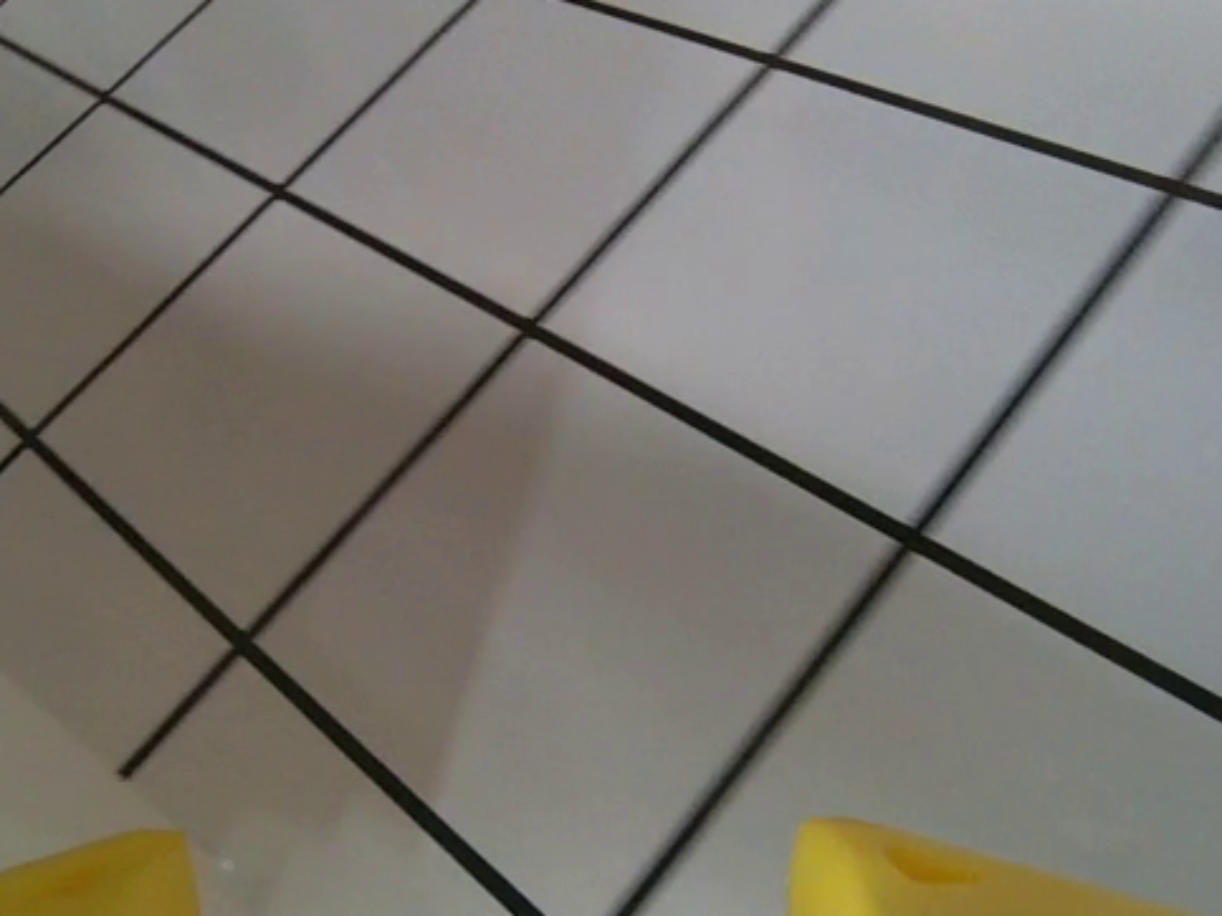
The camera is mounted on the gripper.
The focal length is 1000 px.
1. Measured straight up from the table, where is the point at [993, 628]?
0.0 centimetres
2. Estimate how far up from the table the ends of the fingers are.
9.3 centimetres
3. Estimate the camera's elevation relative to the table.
18.8 centimetres
